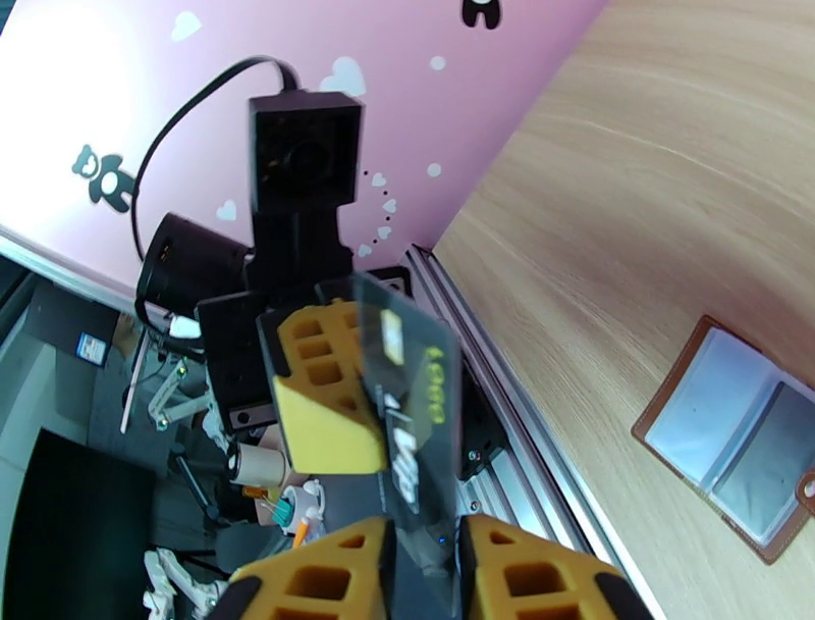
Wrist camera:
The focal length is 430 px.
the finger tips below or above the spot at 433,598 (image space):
above
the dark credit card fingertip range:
4.3 cm
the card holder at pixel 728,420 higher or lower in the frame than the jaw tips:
higher
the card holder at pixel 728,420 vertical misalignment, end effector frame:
7.4 cm down
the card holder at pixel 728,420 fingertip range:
23.5 cm
